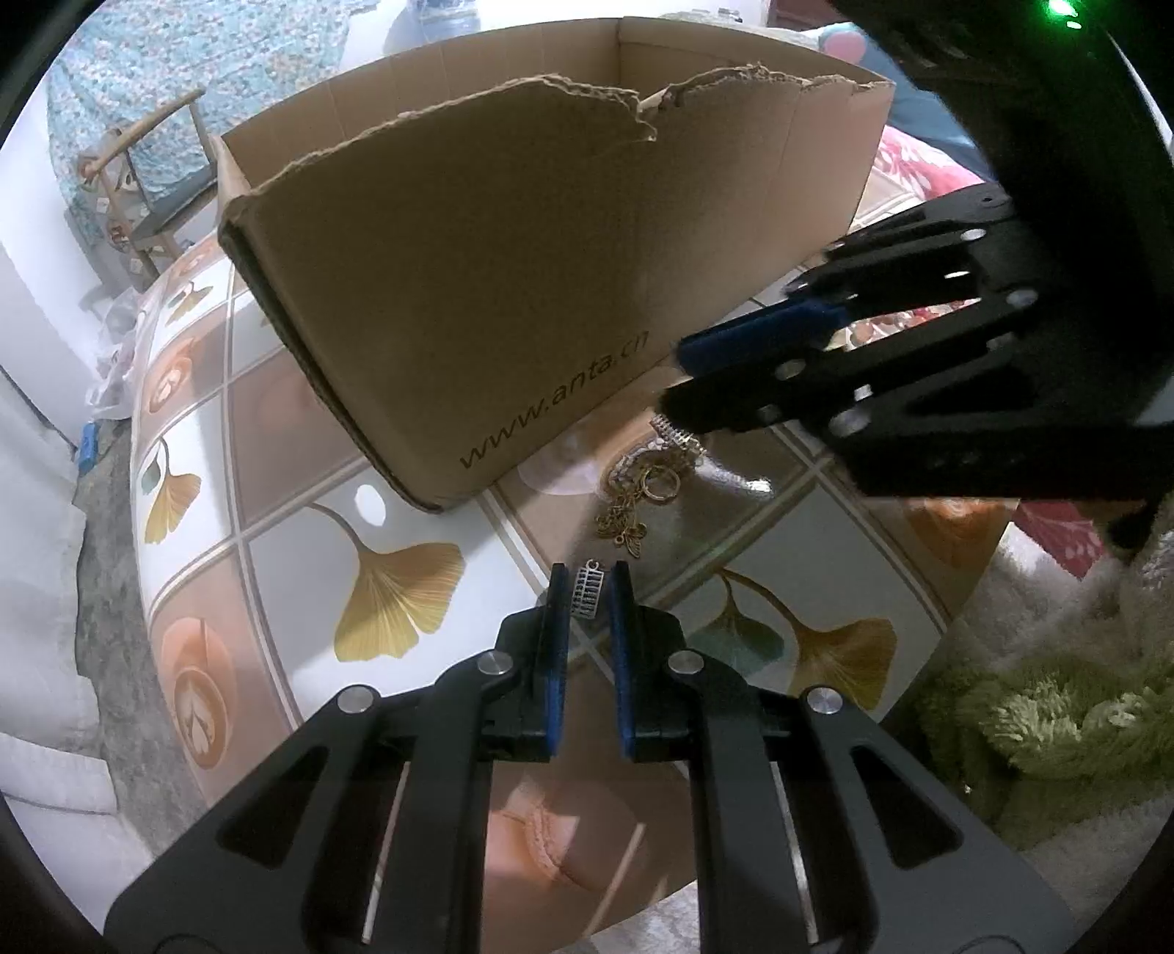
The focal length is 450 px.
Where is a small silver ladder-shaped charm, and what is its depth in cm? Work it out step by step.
Pixel: (589, 588)
Opposite edges: (582, 619), (594, 560)
Apparent span = √((594 - 582)² + (619 - 560)²) = 60 px
Actual span ≈ 1.8 cm
Distance from the camera = focal length × actual span / apparent span = 450 × 1.8 / 60 = 13.5 cm
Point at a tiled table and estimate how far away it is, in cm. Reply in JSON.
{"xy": [221, 470], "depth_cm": 15.1}
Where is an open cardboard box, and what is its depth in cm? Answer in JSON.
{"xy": [529, 279], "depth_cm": 9.2}
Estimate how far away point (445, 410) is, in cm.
10.5
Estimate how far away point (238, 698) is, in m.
0.106
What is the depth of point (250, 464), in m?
0.153
